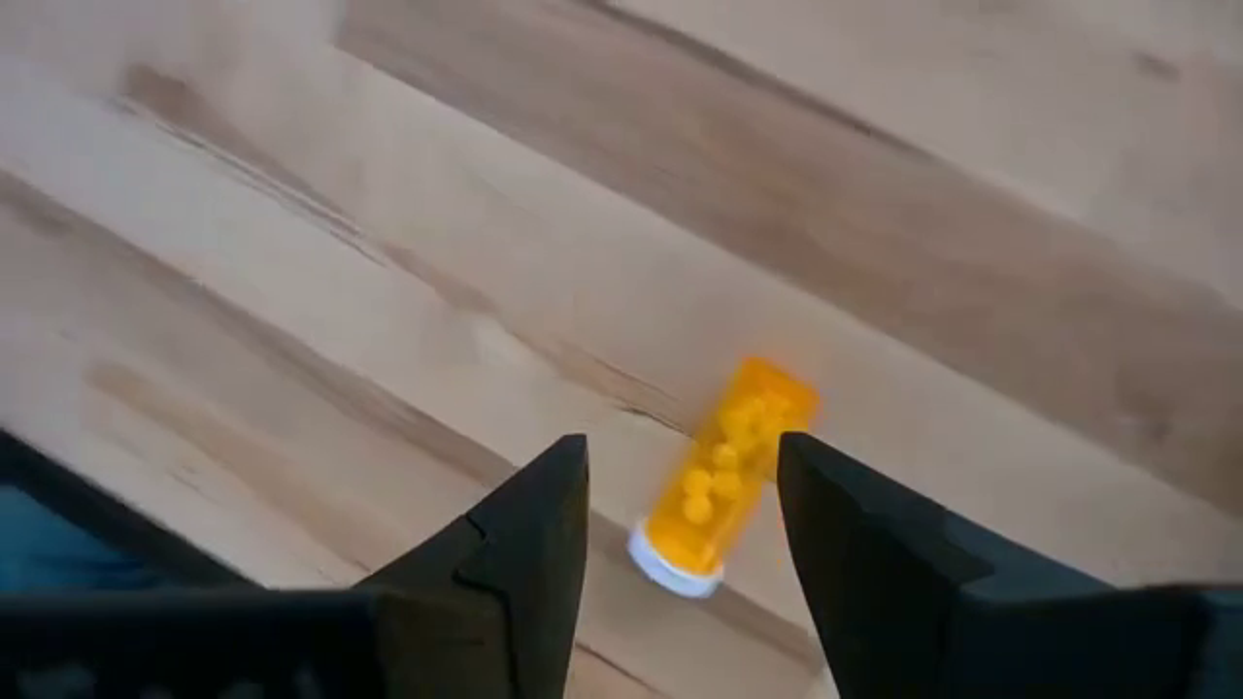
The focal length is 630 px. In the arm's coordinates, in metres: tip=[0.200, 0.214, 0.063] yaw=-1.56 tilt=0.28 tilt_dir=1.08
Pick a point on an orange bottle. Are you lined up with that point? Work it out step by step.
Orange bottle: at (723, 476)
Where the gripper would land: (737, 357)
Offset right in the picture ≈ -0.001 m
Offset up in the picture ≈ -0.031 m
Picture right, in the arm's axes = (cos(yaw), sin(yaw)) = (cos(-1.56), sin(-1.56)) = (0.011, -1.000)
Picture up, in the arm's axes = (-sin(yaw), cos(yaw)) = (1.000, 0.011)
Move = offset right × picture right + offset up × picture up = -0.001 × (0.011, -1.000) + (-0.031) × (1.000, 0.011) = (-0.031, 0.001) m
Goal = tip + move = (0.200, 0.214) + (-0.031, 0.001) = (0.169, 0.215) m
Length of the move = √((-0.031)² + 0.001²) = 0.031 m
Lined up (within 0.02 m)? 0.031 ≥ 0.02, so no
